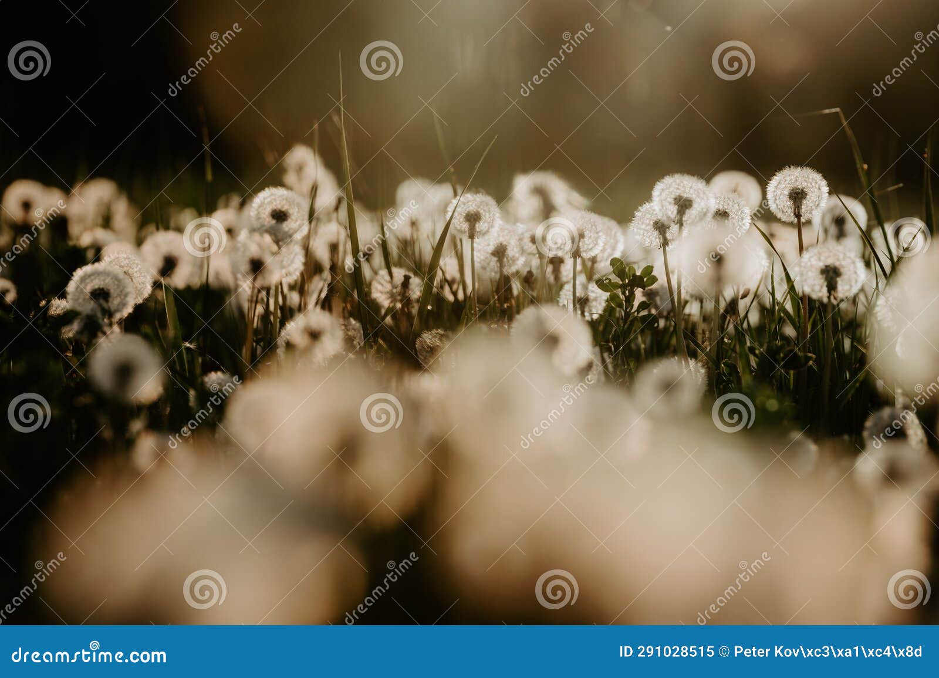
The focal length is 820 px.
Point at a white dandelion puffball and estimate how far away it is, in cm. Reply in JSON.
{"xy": [555, 337], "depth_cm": 43.8}
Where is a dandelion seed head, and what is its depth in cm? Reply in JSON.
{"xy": [542, 197], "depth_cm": 55.5}
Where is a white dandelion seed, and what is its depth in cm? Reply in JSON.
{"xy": [127, 369], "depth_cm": 43.9}
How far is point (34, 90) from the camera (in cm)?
52.3
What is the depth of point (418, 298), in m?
0.47
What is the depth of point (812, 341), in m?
0.46
